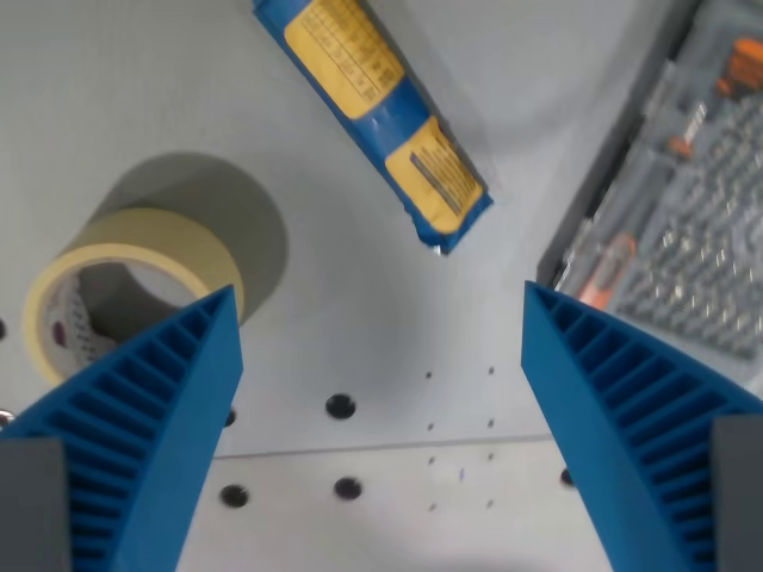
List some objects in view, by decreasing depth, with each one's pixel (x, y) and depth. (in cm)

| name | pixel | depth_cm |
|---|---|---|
| beige masking tape roll | [60, 339] | 36.0 |
| blue and yellow packet | [336, 45] | 30.8 |

